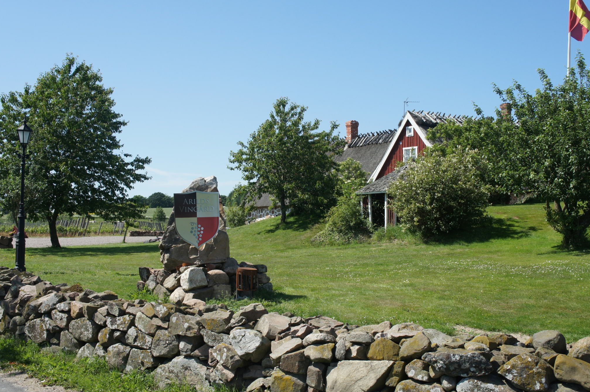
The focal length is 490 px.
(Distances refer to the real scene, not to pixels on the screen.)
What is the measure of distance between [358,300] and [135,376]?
439cm

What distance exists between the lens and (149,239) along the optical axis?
41.8 m

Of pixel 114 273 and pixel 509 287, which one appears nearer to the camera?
pixel 509 287

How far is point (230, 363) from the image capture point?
5758 millimetres

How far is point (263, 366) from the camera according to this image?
5808 millimetres

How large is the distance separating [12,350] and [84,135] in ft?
76.1

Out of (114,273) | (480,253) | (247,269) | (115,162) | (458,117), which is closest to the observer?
(247,269)

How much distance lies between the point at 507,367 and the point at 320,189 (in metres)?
29.3

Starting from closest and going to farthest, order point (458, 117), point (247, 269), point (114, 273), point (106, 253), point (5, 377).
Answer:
point (5, 377) → point (247, 269) → point (114, 273) → point (106, 253) → point (458, 117)

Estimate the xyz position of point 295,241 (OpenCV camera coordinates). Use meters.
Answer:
(0.01, 2.70, 28.67)

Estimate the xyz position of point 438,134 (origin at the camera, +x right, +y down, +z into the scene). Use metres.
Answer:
(9.28, -4.00, 31.63)

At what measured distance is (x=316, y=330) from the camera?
5.78 m

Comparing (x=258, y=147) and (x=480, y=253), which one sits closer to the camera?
(x=480, y=253)

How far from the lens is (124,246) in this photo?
31527 mm

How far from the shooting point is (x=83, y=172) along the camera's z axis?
94.3 ft

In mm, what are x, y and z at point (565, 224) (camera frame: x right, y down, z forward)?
(9898, 1058, 17731)

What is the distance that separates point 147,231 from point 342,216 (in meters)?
27.5

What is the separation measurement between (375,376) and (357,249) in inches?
677

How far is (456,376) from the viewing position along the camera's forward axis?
4533mm

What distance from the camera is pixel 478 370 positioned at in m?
4.38

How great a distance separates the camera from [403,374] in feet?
15.9

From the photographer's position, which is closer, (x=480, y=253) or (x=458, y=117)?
(x=480, y=253)

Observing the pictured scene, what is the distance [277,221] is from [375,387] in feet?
101
